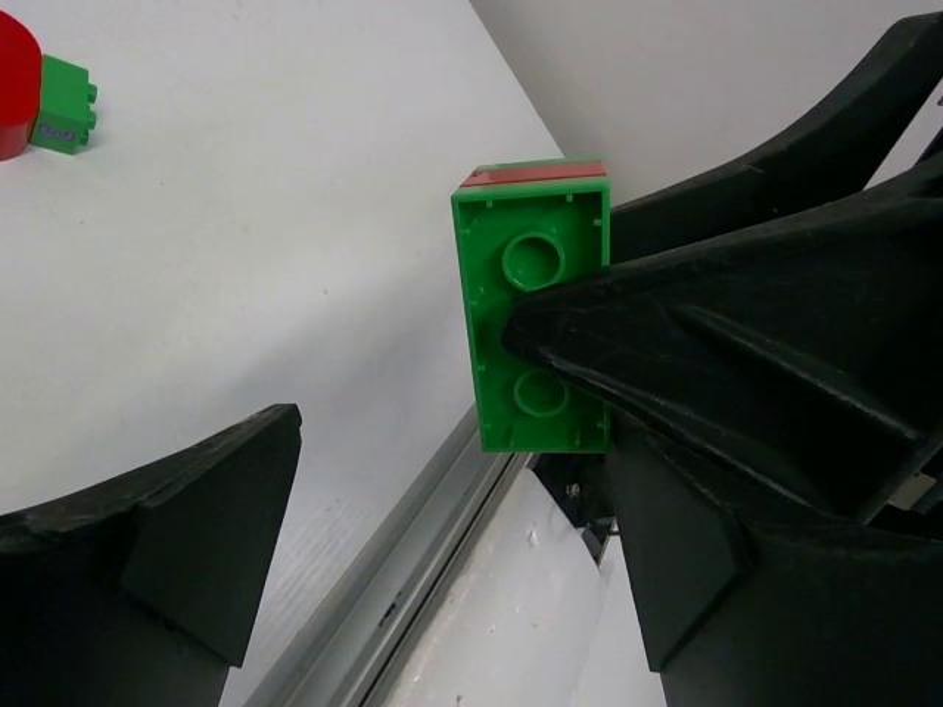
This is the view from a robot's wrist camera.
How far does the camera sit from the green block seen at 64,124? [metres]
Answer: 0.279 m
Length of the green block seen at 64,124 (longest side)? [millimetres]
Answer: 42 mm
